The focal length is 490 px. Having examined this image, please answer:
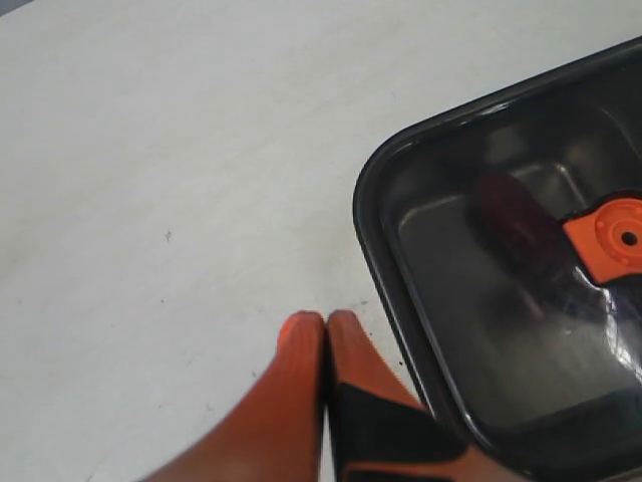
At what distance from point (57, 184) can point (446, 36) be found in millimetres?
262

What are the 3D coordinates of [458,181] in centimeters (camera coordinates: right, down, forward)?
(7.5, -2.0, 26.8)

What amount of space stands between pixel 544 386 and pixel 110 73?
323 mm

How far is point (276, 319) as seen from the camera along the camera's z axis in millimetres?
264

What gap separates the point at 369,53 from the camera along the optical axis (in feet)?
1.032

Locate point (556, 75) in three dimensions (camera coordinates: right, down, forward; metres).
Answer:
(0.106, -0.064, 0.224)

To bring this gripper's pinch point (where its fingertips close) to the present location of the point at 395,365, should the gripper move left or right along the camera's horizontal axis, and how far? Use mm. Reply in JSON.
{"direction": "right", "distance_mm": 36}

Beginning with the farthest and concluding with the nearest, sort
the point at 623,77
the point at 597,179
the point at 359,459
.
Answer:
the point at 597,179 → the point at 623,77 → the point at 359,459

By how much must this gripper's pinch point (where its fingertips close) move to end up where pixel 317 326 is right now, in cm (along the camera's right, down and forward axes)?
(-0.2, -0.9, -1.4)

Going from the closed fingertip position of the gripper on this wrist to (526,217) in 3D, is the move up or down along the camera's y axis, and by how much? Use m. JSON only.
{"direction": "up", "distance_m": 0.032}

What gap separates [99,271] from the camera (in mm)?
289

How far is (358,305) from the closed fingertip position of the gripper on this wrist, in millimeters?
143

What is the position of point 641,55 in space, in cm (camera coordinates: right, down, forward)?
(14.8, -7.4, 22.8)

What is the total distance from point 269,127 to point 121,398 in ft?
0.569

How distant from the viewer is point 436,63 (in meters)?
0.305

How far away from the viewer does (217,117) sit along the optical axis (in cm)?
31.5

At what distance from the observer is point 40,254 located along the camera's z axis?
0.299m

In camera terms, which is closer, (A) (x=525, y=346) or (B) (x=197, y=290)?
(A) (x=525, y=346)

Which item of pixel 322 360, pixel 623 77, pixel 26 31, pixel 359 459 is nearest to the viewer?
pixel 359 459

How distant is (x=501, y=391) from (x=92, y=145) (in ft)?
0.916

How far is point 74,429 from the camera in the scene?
0.852ft

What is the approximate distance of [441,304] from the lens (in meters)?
0.254

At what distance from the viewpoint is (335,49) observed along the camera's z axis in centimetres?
32.0

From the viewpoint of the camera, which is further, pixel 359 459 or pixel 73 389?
pixel 73 389

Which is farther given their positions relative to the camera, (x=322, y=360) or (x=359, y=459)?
(x=322, y=360)

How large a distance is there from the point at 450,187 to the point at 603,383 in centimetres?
11.7

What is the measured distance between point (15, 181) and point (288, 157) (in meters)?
0.178
